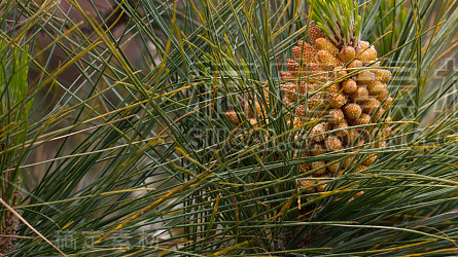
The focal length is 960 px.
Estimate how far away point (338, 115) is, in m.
0.59
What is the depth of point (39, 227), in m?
0.60
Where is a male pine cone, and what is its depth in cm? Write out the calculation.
Position in the image: (331, 106)
Opposite edges: (321, 190), (331, 38)
Apparent size = √((331 - 321)² + (190 - 38)²) = 152 px
Physical size ≈ 9.5 cm
Distance = focal length × physical size / apparent size = 960 × 9.5 / 152 = 60.0 cm
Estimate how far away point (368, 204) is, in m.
0.59
